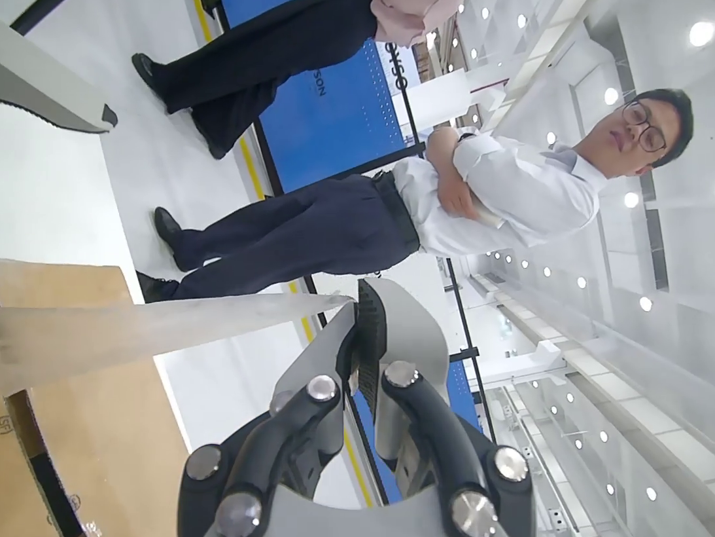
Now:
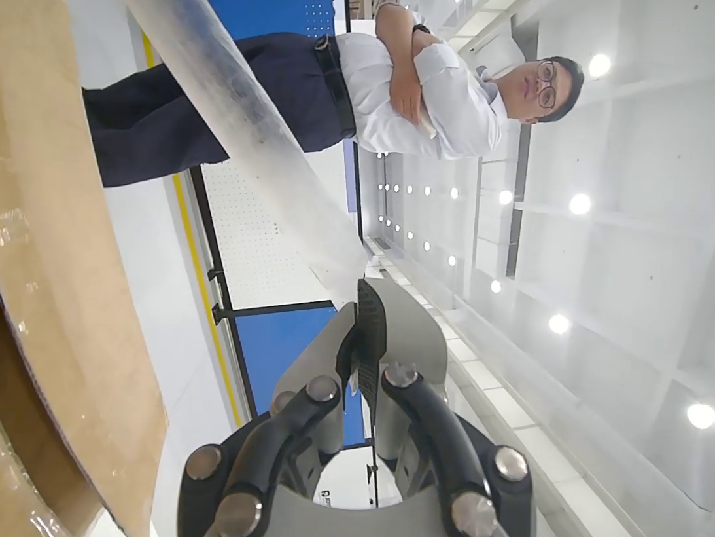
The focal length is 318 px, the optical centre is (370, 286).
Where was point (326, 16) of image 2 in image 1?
[385, 104]
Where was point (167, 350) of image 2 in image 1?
hidden
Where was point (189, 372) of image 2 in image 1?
hidden
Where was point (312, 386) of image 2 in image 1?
on the gripper
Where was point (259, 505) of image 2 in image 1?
on the gripper
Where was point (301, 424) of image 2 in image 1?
on the gripper
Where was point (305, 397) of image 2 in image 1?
on the gripper
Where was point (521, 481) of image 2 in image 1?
on the gripper
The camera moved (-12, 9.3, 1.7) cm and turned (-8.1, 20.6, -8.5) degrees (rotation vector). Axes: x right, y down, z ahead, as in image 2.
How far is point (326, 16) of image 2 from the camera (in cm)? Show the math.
In image 1: (385, 104)
Lens distortion: too large to triangulate
Estimated depth ≈ 150.1 cm
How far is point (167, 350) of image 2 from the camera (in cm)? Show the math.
In image 1: hidden, so can't triangulate
Estimated depth ≈ 164.9 cm
